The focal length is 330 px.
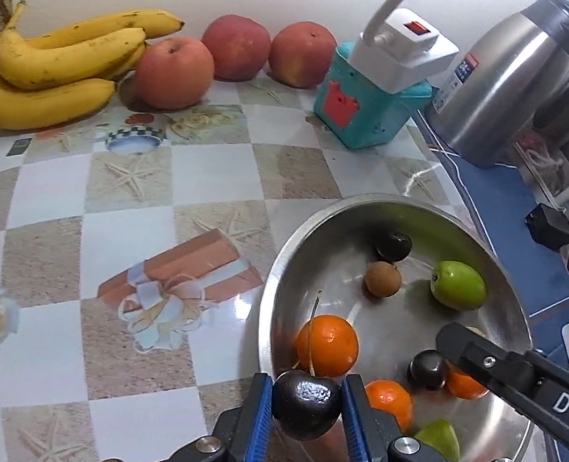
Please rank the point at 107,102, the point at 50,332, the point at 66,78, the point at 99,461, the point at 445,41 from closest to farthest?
1. the point at 99,461
2. the point at 50,332
3. the point at 66,78
4. the point at 445,41
5. the point at 107,102

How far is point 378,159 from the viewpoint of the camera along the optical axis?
12.36 inches

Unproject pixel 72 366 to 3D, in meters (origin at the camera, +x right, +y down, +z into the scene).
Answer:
(-0.124, 0.070, 0.149)

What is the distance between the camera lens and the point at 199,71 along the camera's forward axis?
252 millimetres

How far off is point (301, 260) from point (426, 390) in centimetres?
12.7

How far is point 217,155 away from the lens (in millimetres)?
256

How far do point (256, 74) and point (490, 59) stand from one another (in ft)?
0.89

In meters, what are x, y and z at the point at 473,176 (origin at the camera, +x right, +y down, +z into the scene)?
(0.232, -0.078, 0.362)

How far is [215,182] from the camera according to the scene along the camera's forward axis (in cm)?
24.1

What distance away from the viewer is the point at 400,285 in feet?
0.71

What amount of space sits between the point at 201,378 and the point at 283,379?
80 mm

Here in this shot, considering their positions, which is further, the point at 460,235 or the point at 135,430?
the point at 460,235

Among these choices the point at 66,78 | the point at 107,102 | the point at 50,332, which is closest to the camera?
the point at 50,332

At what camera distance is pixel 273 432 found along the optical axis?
0.16 metres

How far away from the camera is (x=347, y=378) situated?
0.344ft

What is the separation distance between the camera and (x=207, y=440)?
6.9cm

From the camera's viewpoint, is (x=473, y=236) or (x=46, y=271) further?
(x=473, y=236)

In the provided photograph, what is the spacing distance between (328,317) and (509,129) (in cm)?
35.7

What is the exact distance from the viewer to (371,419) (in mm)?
77

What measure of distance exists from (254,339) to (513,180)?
0.44 metres

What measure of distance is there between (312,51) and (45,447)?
39.2cm

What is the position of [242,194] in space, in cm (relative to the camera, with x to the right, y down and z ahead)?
(-3.0, -2.7, 24.1)

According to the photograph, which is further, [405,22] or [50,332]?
[405,22]
